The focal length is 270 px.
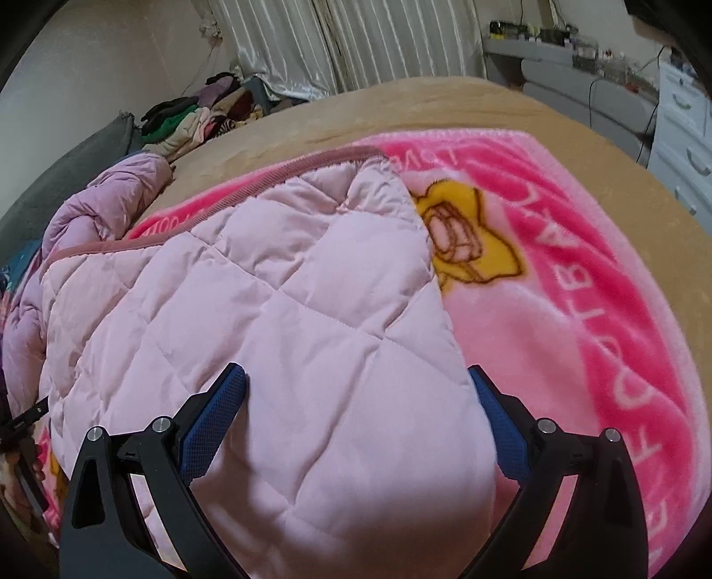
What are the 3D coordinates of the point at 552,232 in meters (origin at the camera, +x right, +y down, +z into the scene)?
(0.190, -0.058, 0.206)

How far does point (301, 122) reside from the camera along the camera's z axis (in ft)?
2.714

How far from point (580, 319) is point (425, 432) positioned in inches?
6.83

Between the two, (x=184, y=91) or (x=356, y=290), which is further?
(x=184, y=91)

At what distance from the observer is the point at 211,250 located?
0.164 metres

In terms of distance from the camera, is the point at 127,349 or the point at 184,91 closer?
the point at 127,349

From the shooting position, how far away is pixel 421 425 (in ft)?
0.264

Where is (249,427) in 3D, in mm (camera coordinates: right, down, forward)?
(-41, 53, 93)

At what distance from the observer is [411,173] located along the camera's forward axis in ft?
1.130

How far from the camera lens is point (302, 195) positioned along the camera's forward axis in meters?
0.166

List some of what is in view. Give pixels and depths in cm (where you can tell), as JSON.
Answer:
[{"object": "white drawers", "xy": [685, 133]}, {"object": "curtains", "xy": [356, 40]}, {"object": "tan bed", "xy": [445, 106], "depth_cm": 58.7}]

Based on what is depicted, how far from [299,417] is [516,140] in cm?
50.0

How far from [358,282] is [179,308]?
11.0 cm

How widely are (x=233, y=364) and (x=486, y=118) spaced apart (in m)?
0.672

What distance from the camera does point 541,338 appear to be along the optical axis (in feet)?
0.527

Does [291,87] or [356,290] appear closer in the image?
[356,290]

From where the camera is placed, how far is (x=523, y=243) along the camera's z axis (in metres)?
0.222

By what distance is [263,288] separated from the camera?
139 millimetres
